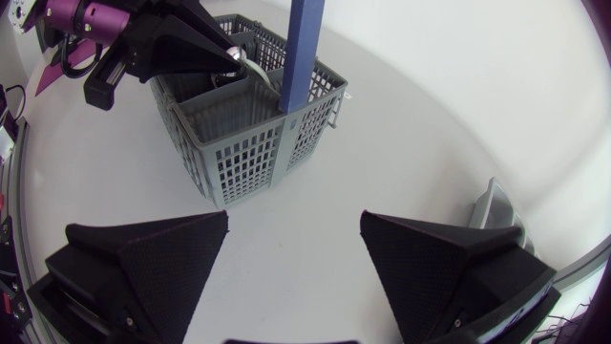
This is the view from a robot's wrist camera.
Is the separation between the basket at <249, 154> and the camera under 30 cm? yes
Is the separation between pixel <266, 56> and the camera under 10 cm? no
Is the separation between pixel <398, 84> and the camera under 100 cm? yes
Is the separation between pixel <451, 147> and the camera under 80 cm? yes
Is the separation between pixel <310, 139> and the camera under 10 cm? no
